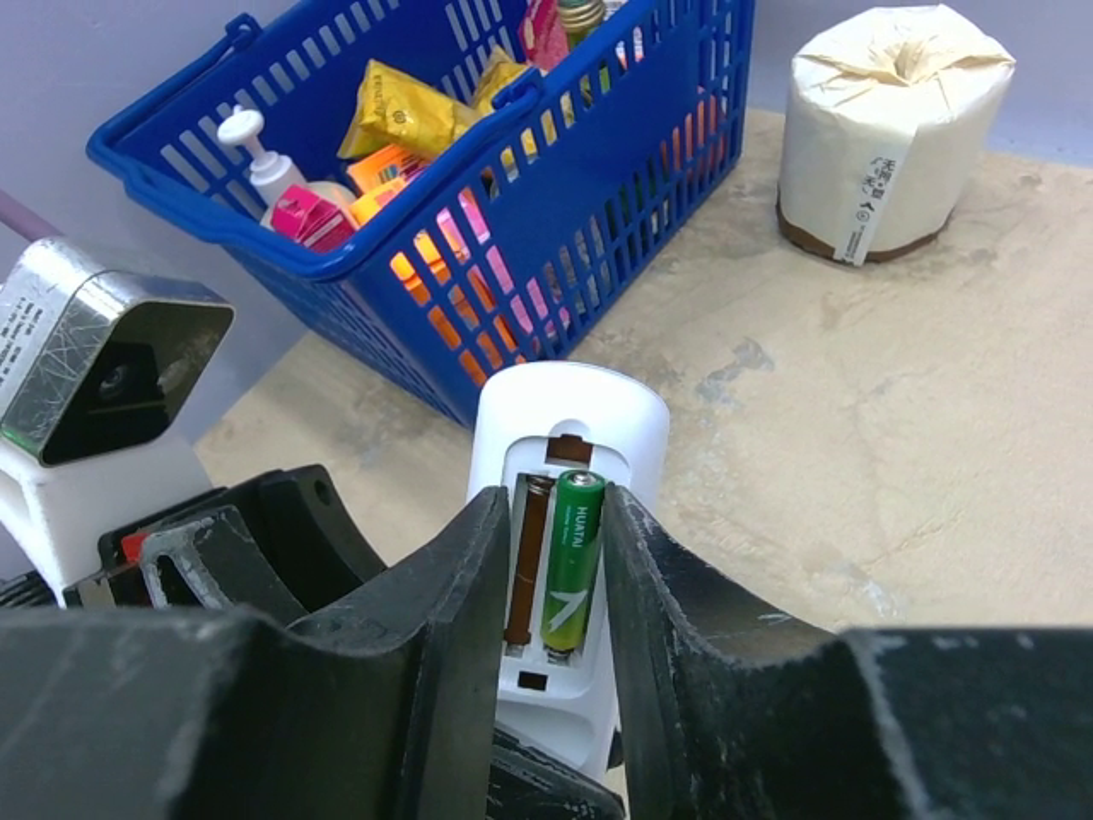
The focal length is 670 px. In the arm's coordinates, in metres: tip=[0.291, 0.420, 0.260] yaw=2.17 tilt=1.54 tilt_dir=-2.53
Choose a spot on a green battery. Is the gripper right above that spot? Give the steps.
Green battery: at (578, 503)
Going straight down, the gripper lands at: (553, 501)
Offset right in the image ≈ 0.006 m
Offset up in the image ≈ -0.003 m
Image right, in the arm's axes = (cos(yaw), sin(yaw)) = (cos(2.17), sin(2.17)) = (-0.564, 0.826)
Image up, in the arm's axes = (-sin(yaw), cos(yaw)) = (-0.826, -0.564)
Move = offset right × image right + offset up × image up = 0.006 × (-0.564, 0.826) + (-0.003) × (-0.826, -0.564) = (-0.001, 0.007) m
Goal = tip + move = (0.291, 0.420) + (-0.001, 0.007) = (0.290, 0.427) m
Length of the move = √((-0.001)² + 0.007²) = 0.007 m
Lined up (within 0.02 m)? 0.007 < 0.02, so yes
